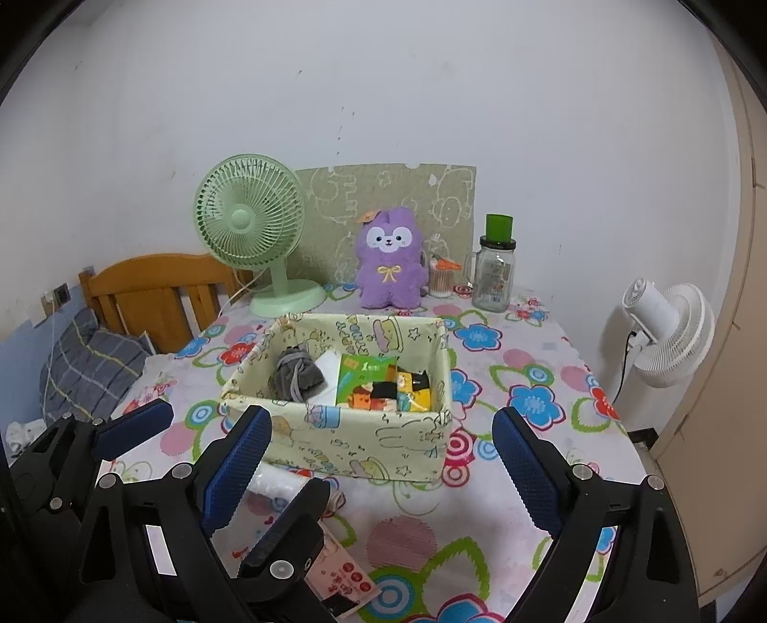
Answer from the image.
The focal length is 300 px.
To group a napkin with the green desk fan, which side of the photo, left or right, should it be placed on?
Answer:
left
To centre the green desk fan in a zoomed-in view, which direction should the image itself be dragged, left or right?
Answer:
right
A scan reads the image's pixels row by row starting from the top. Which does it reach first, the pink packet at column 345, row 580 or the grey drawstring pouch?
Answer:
the grey drawstring pouch
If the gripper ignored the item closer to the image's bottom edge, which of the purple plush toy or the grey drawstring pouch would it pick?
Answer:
the purple plush toy
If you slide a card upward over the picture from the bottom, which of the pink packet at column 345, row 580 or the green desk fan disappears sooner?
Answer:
the pink packet
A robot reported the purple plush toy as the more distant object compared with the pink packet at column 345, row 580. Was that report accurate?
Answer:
yes
